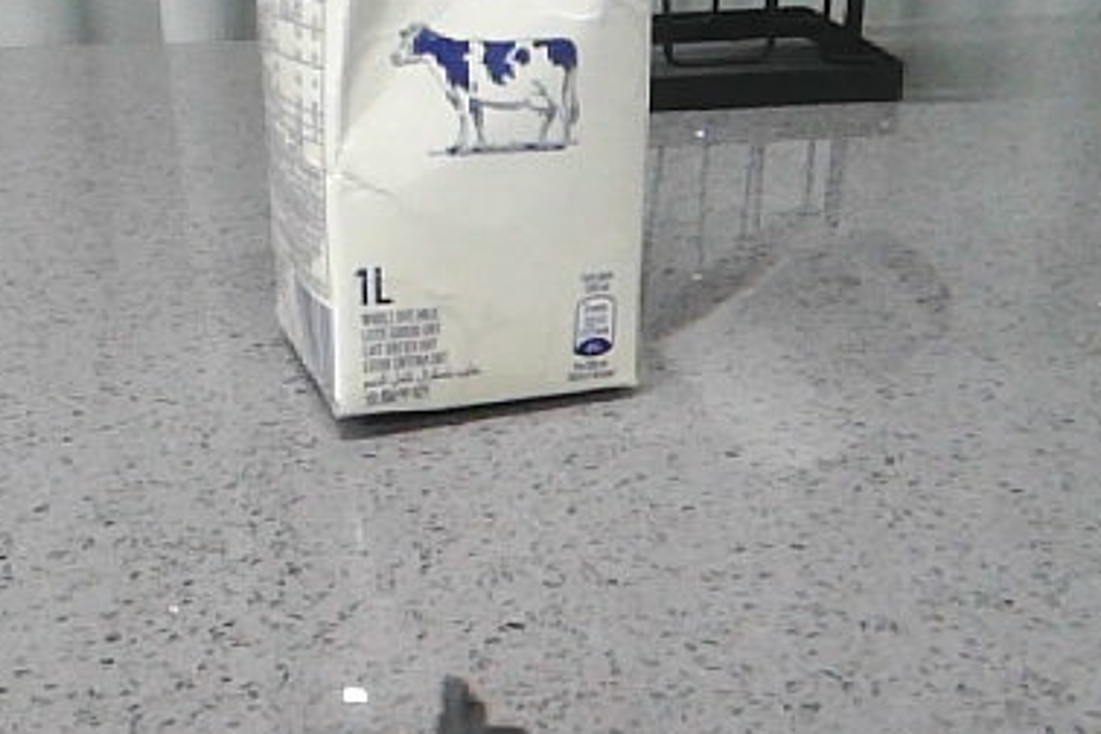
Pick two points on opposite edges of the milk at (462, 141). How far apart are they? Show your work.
True size ≈ 8.4 cm
Endpoints: (269, 141), (645, 141)
Size in pixels = 645 − 269 = 376 px
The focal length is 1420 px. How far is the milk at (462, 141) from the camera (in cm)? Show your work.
Depth = focal length × true size / size in pixels = 1420 × 8.4 / 376 = 31.7 cm
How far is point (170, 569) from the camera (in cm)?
27.8
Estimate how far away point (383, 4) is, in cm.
28.5
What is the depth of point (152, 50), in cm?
71.8
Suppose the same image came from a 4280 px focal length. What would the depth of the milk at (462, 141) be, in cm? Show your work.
Depth = focal length × true size / size in pixels = 4280 × 8.4 / 376 = 95.6 cm
